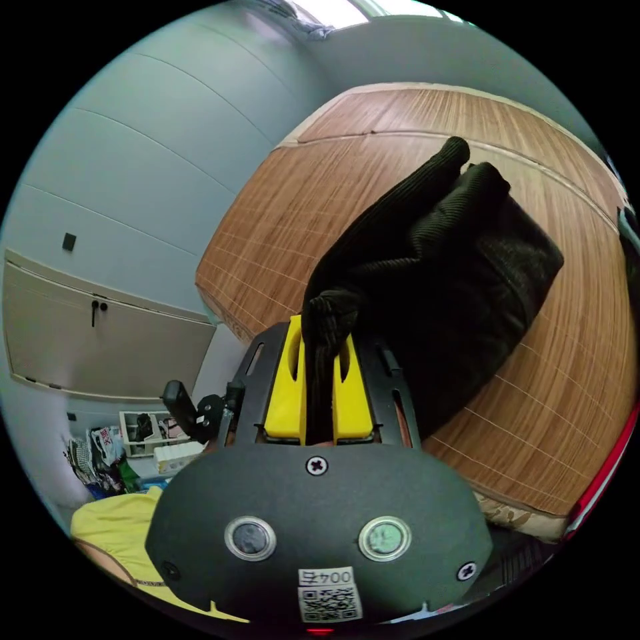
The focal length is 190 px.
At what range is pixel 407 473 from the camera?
0.134 feet

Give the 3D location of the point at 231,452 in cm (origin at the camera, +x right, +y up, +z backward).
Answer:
(-2.8, -3.9, -4.6)

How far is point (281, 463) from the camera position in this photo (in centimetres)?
4.5

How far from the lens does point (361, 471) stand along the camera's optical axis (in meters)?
0.043

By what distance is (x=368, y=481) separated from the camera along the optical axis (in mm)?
40

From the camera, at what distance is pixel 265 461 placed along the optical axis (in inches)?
1.77

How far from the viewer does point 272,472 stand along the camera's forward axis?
4.2 cm

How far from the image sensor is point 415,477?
39 mm

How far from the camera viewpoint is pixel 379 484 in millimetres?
39

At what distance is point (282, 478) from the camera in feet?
0.136
